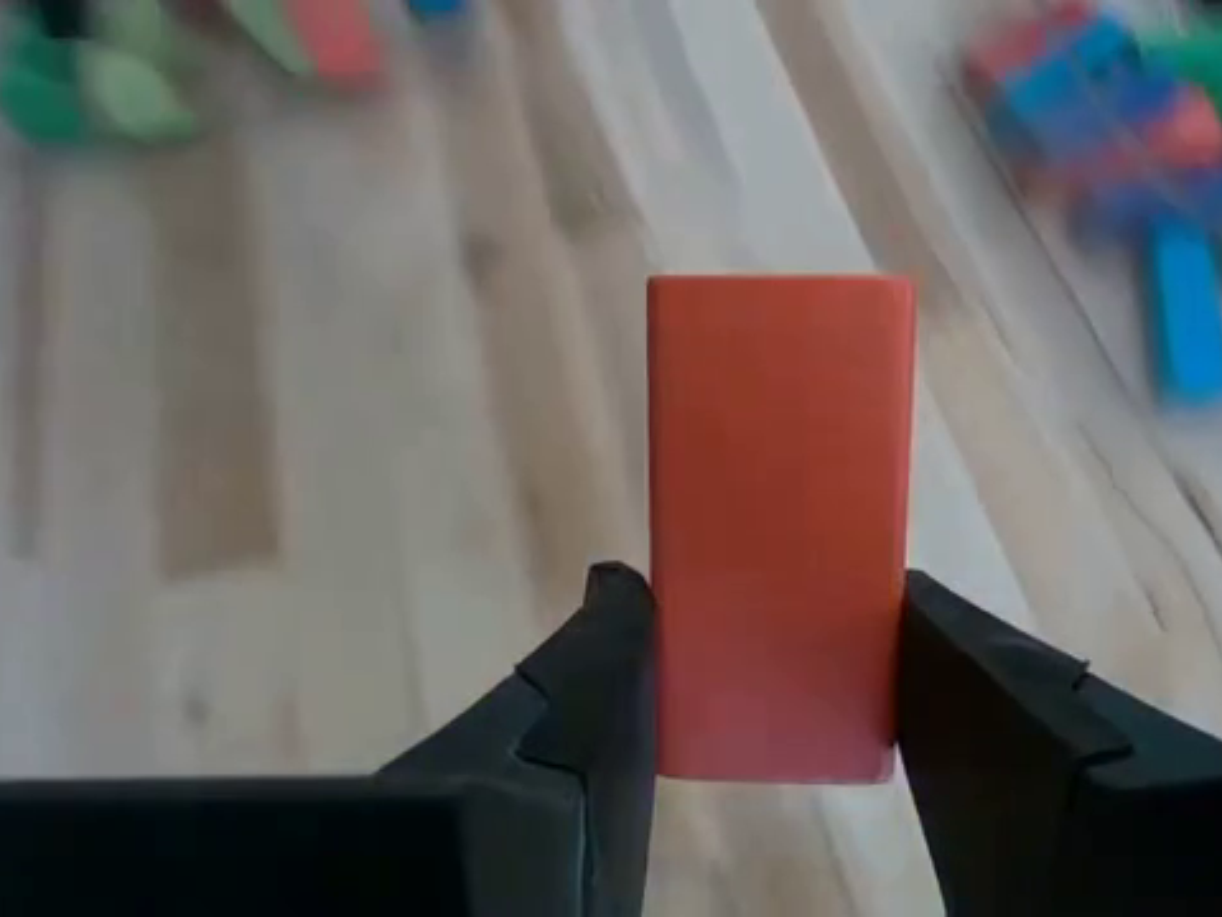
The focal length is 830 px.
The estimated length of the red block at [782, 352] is 57 mm.
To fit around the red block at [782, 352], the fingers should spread 28 mm.
